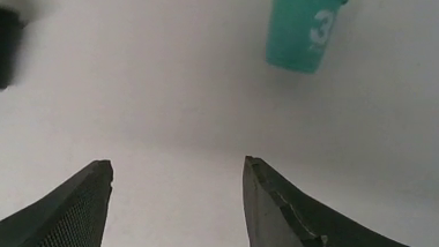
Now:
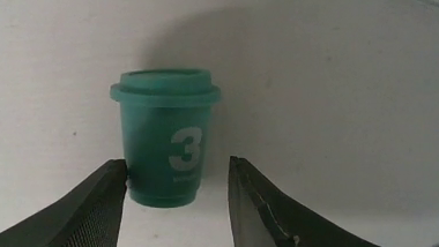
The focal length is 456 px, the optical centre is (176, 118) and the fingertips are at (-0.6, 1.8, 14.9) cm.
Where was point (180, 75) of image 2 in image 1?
out of view
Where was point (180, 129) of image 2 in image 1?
[320, 11]
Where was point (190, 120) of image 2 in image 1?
[328, 3]
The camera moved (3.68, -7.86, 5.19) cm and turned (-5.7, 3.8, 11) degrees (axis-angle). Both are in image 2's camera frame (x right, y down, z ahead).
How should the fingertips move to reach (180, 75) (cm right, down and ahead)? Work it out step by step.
Match in image 1: out of view, so can't triangulate
Depth by eye ≈ 14.0 cm
Right of the camera = (x - centre x) * depth / focal length = (180 - 176) * 14.0 / 456 = 0.1 cm
Down from the camera = (y - centre y) * depth / focal length = (75 - 118) * 14.0 / 456 = -1.3 cm
From the fingertips = (right, down, depth) - fingertips = (0.1, -1.3, 14.0) - (-0.6, 1.8, 14.9) = (0.7, -3.1, -0.9) cm
Would closing now pinch that exact spot? no
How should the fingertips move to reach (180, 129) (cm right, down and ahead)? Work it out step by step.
Match in image 1: (320, 11)
Lens distortion: small
Corrected for the turn = (320, 11) rotated by (5.7, -3.8, -11) degrees = (264, -59)
Disparity in y = -59 - 129 = -188 px
Pixels from centre = -59 - 118 = -177 px
Depth = (focal length * move down - pixels from centre * move ahead) / disparity = (456 * (-7.86) - (-177) * 5.19) / (-188) = (-3584.16 - (-918.63)) / (-188) = -2665.53 / (-188) = 14.2 cm
Right of the camera = (x - centre x) * depth / focal length = (180 - 176) * 14.2 / 456 = 0.1 cm
Down from the camera = (y - centre y) * depth / focal length = (129 - 118) * 14.2 / 456 = 0.3 cm
From the fingertips = (right, down, depth) - fingertips = (0.1, 0.3, 14.2) - (-0.6, 1.8, 14.9) = (0.7, -1.5, -0.7) cm
Would closing now pinch that exact spot? maybe
